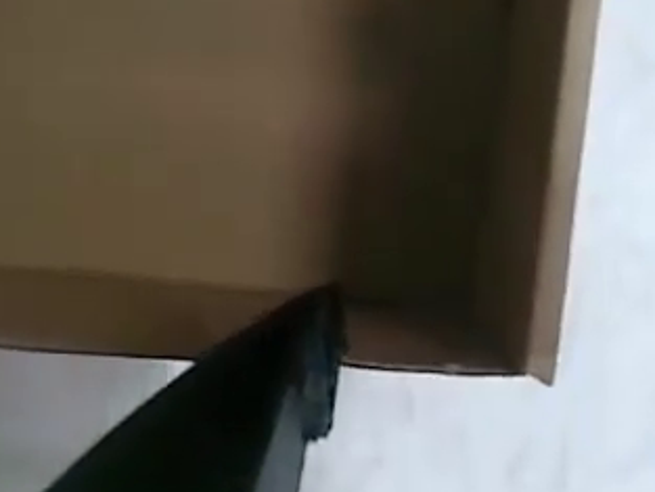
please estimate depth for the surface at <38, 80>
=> 193 mm
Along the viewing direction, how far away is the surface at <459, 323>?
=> 180 mm
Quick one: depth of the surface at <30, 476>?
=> 197 mm
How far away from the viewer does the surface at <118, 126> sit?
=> 193 mm
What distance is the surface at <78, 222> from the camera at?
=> 195 mm
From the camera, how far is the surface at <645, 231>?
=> 177 mm
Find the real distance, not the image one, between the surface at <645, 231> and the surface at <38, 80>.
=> 123 mm
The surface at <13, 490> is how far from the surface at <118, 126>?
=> 75 mm
